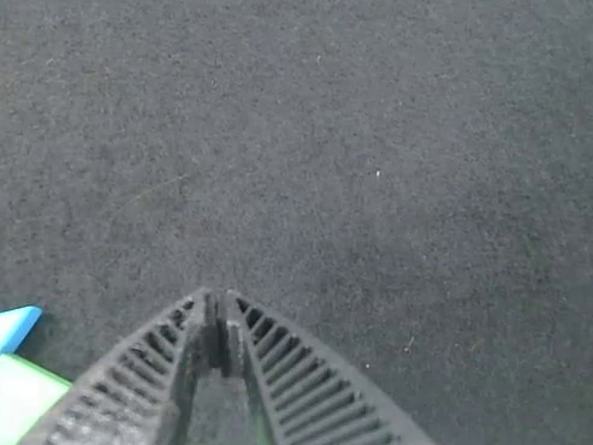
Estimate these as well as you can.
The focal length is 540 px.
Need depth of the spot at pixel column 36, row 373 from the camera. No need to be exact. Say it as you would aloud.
Sixteen centimetres

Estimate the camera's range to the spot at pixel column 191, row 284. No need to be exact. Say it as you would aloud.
Seventeen centimetres

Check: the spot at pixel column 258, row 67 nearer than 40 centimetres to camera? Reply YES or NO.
YES

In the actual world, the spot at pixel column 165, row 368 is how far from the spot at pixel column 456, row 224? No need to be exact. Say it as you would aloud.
Eleven centimetres

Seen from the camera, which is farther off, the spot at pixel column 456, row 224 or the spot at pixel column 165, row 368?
The spot at pixel column 456, row 224

